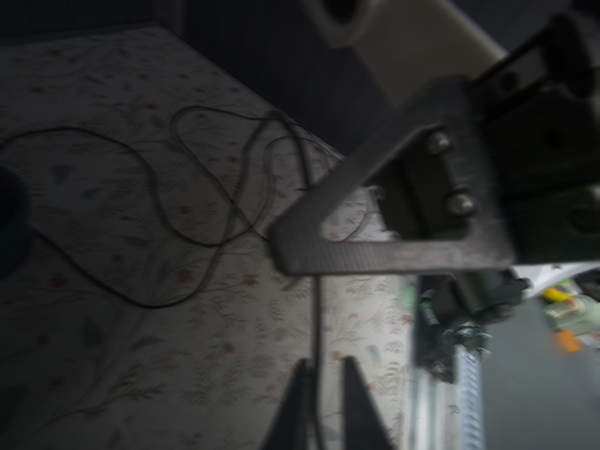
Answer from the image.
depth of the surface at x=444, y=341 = 38.6 centimeters
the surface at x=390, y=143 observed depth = 8.0 centimeters
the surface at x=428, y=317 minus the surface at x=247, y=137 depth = -9.8 centimeters
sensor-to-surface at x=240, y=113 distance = 53.0 centimeters
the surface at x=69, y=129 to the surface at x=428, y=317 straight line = 57.3 centimeters
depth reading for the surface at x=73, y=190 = 32.6 centimeters
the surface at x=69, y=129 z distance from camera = 36.8 centimeters
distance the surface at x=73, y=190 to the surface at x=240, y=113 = 30.4 centimeters
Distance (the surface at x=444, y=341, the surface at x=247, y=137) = 47.8 centimeters
